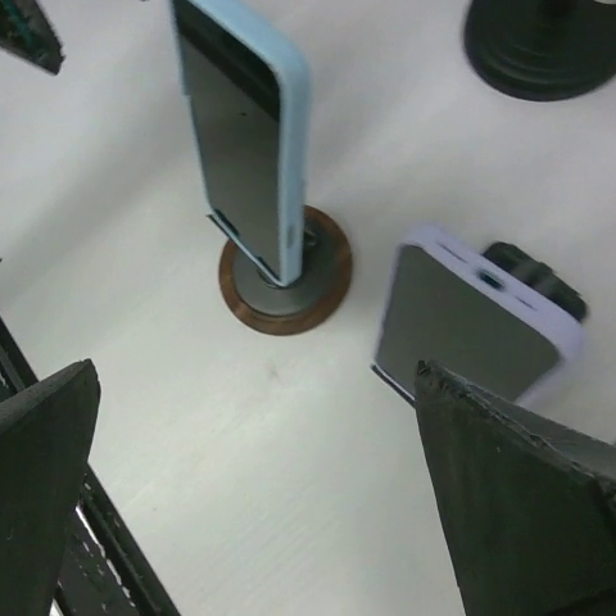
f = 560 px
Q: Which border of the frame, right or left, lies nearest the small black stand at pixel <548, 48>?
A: right
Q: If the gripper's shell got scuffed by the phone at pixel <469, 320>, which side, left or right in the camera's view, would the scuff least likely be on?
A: left
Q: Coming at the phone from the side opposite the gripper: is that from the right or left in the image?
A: right
